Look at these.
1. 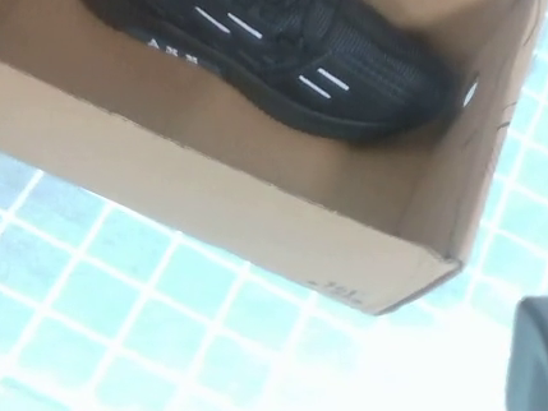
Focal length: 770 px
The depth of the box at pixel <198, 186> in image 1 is 41.8 cm.
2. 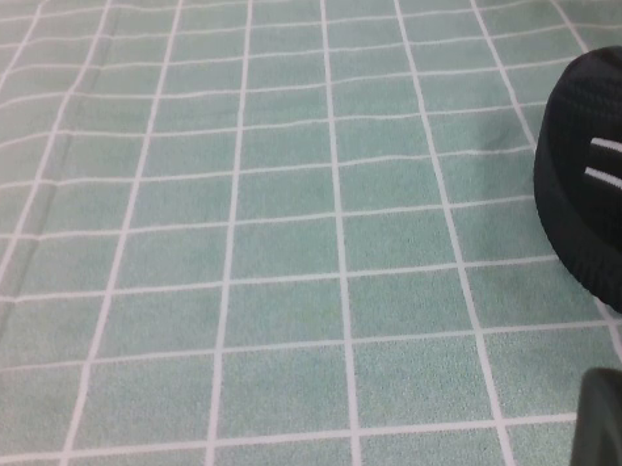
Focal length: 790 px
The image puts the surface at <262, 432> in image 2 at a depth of 26.4 cm.
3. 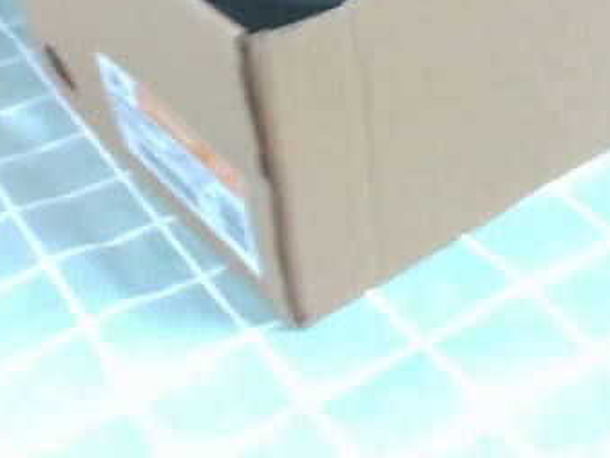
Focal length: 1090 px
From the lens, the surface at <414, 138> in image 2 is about 39.1 cm away.
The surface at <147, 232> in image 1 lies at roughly 49.9 cm from the camera.
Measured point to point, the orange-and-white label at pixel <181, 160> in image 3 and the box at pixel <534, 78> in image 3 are 13.3 cm apart.
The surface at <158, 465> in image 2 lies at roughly 25.8 cm from the camera.
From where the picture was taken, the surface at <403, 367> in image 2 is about 27.9 cm away.
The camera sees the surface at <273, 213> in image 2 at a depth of 35.6 cm.
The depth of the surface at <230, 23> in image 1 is 46.6 cm.
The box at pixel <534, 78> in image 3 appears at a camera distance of 39.6 cm.
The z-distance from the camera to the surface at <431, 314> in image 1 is 51.5 cm.
